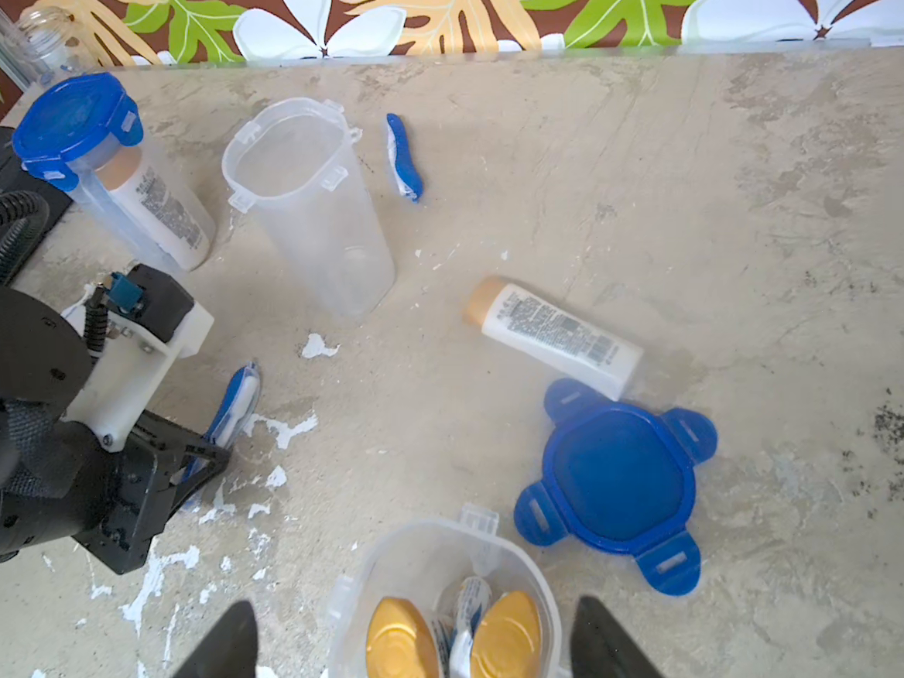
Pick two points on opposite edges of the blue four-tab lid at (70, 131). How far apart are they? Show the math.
Real size ≈ 8.4 cm
Opposite edges: (23, 165), (125, 93)
Size in the image = √((125 - 23)² + (165 - 93)²) = 125 px
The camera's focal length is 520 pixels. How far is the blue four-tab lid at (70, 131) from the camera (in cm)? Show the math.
Distance from the camera = focal length × real size / size in the image = 520 × 8.4 / 125 = 34.9 cm
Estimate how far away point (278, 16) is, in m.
0.607
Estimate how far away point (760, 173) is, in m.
0.400
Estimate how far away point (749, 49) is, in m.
0.473
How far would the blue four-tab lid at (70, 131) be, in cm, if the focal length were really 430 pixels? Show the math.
Distance from the camera = focal length × real size / size in the image = 430 × 8.4 / 125 = 28.9 cm
